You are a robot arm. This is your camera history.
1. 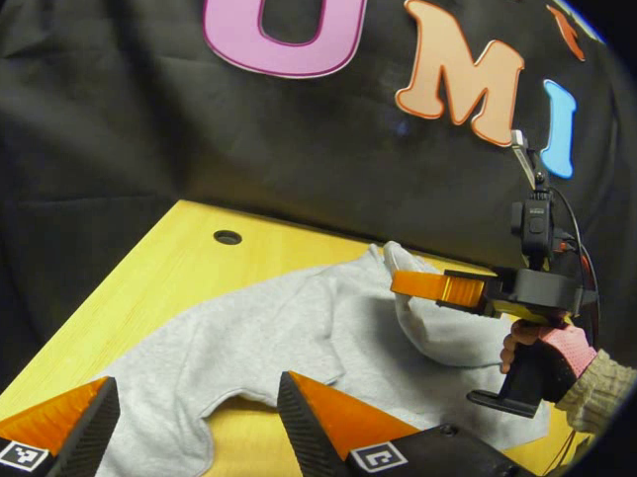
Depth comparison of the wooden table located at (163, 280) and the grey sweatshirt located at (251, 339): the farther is the wooden table.
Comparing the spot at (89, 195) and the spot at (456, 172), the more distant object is the spot at (456, 172).
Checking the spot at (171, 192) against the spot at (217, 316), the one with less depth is the spot at (217, 316).
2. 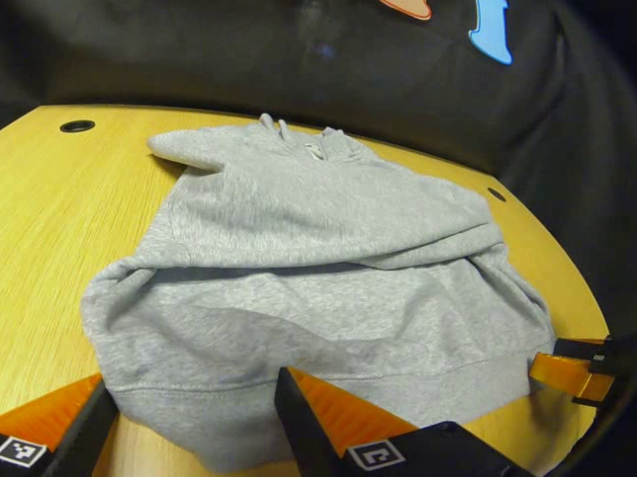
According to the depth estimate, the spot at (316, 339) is 17 centimetres from the camera.
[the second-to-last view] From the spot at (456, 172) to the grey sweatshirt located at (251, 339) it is 56 centimetres.
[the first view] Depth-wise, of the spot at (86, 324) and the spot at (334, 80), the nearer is the spot at (86, 324).
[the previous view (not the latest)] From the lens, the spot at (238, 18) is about 43 centimetres away.
